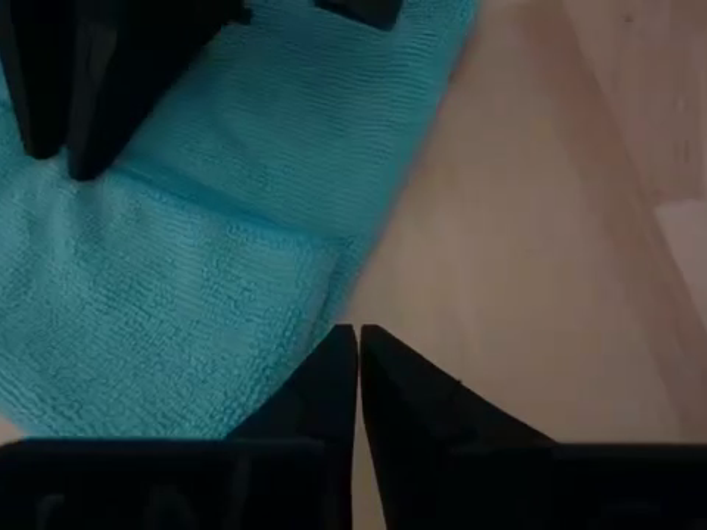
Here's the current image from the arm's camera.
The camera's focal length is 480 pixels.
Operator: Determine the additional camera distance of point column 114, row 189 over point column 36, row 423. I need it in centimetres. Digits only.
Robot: 2.7
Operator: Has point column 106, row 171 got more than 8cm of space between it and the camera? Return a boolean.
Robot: True
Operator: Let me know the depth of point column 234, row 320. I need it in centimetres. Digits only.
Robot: 13.7
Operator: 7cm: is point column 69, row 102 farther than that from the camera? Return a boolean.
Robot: True
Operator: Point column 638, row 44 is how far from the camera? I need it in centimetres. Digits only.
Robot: 15.3
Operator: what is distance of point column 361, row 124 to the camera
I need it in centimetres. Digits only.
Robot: 15.6
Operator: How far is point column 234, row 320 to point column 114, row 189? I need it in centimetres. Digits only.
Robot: 6.4
